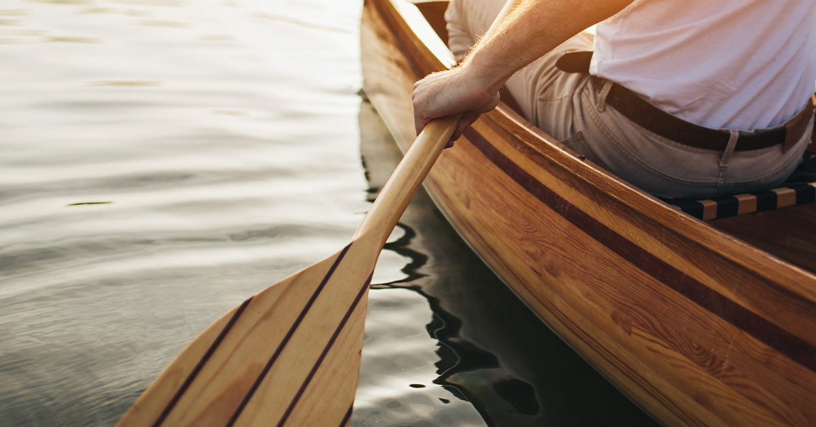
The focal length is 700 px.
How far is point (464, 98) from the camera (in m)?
1.006
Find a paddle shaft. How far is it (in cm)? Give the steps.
Position in the image: (407, 179)
Endpoints: (356, 239), (457, 113)
Size in pixels = √((457 - 356)² + (239 - 113)²) = 161 px
Physical size ≈ 23.0 cm
Distance = focal length × physical size / size in pixels = 700 × 23.0 / 161 = 100.0 cm
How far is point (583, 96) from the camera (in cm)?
118.2
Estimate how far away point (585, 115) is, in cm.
118.5
